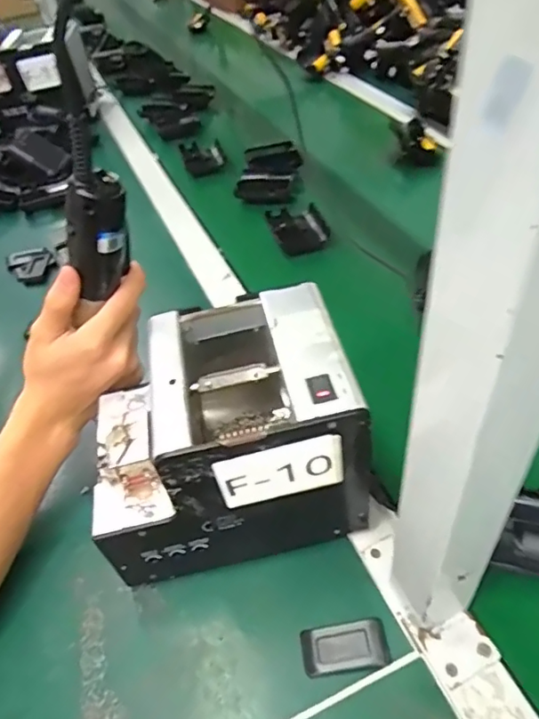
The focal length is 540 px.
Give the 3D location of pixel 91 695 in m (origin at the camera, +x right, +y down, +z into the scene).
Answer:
(-0.115, 0.216, 0.346)

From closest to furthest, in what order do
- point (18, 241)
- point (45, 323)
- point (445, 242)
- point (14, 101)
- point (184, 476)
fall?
point (445, 242) < point (184, 476) < point (45, 323) < point (18, 241) < point (14, 101)

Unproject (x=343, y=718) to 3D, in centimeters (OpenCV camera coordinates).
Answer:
(4.5, 21.7, 32.6)

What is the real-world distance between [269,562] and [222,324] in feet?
0.581

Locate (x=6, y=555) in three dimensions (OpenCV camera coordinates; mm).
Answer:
(-189, 141, 387)

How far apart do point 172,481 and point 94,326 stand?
0.151m

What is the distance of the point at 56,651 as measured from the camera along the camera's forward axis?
366mm

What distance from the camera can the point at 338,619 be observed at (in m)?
0.360

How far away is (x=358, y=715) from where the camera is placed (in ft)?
1.070

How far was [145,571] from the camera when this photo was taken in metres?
0.376

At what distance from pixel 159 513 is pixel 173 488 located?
0.043m

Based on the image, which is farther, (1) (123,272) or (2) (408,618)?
(1) (123,272)

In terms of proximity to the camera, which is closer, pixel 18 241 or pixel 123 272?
pixel 123 272

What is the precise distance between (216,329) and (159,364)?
6.4 cm

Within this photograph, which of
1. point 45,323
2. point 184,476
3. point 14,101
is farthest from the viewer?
point 14,101

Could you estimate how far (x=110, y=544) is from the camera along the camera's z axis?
0.347 m

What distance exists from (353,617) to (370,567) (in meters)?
0.039

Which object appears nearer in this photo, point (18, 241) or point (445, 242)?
point (445, 242)

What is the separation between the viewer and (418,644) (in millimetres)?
348

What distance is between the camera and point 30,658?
14.42 inches

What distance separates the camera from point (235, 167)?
812mm

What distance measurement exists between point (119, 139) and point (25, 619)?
2.729ft

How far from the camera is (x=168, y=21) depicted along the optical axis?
1.761 m
